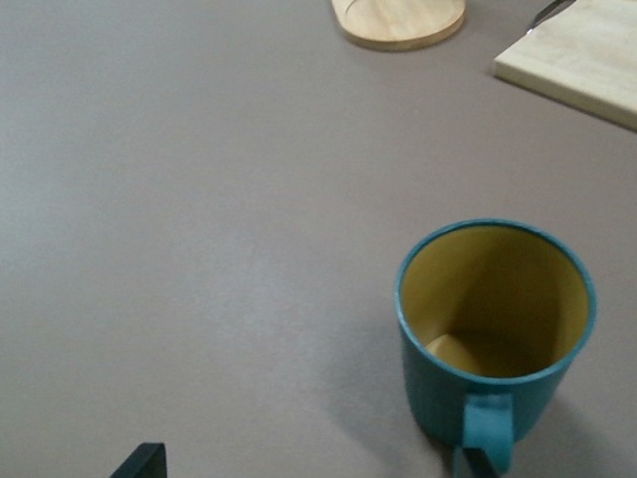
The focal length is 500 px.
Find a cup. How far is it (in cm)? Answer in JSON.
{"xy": [494, 300], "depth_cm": 26.8}
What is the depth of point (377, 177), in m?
0.395
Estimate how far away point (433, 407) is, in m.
0.232
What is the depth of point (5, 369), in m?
0.330
